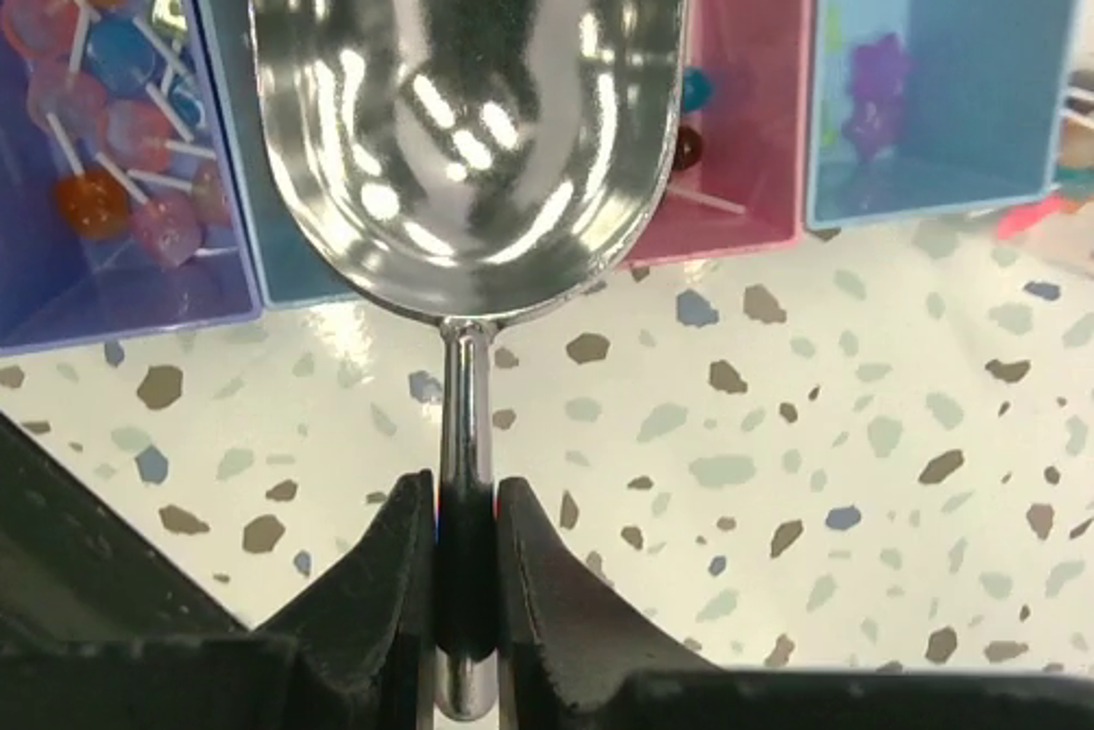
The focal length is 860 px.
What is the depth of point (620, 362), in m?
0.323
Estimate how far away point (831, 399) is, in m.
0.340
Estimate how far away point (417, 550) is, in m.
0.108
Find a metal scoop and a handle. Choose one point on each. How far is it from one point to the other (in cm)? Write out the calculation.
Metal scoop: pixel (465, 18), depth ≈ 12.0 cm
Handle: pixel (465, 563), depth ≈ 12.6 cm
Offset in the image plane ≈ 7.8 cm
Depth offset = 12.6 - 12.0 = 0.6 cm
Distance = sqrt(offset in the image plane^2 + depth offset^2) = sqrt(7.8^2 + 0.6^2) = 7.8 cm
